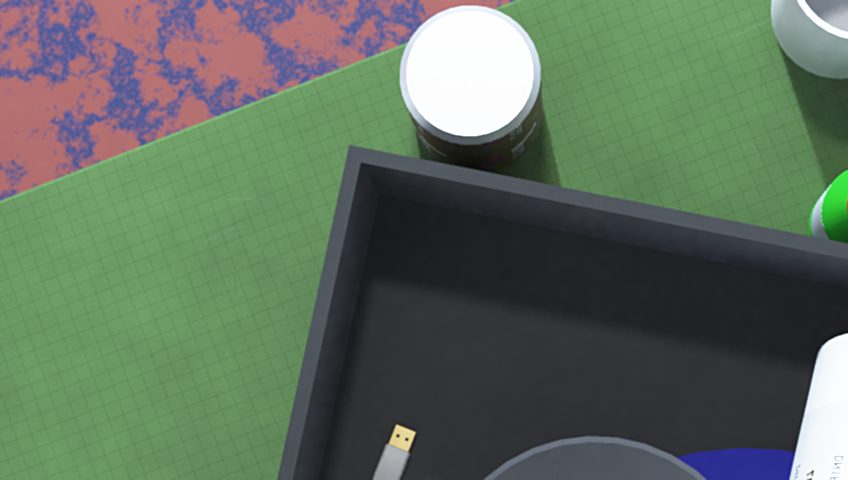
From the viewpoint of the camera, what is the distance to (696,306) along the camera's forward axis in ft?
4.070

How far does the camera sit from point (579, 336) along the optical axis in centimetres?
124.3

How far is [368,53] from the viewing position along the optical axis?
7.119 feet

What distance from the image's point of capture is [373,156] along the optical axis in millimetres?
1143

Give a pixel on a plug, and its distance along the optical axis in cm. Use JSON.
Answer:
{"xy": [395, 455], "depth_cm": 123.3}

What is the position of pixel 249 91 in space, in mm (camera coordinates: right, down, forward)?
(-171, -146, 2173)

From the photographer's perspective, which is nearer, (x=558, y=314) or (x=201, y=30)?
(x=558, y=314)

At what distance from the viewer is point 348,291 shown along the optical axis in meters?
1.204

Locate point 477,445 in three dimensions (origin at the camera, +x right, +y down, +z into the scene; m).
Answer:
(0.030, 0.115, 1.239)

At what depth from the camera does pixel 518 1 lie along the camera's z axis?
1.272 metres

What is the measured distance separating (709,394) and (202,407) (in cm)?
28.5

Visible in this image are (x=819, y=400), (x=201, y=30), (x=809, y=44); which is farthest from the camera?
(x=201, y=30)

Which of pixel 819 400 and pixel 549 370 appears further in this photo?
pixel 549 370

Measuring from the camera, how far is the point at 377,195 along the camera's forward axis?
1.251 metres

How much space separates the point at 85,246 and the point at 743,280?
37.5 cm

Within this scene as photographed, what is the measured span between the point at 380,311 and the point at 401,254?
3.4cm

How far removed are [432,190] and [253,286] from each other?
133 mm

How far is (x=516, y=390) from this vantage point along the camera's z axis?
124.1 cm
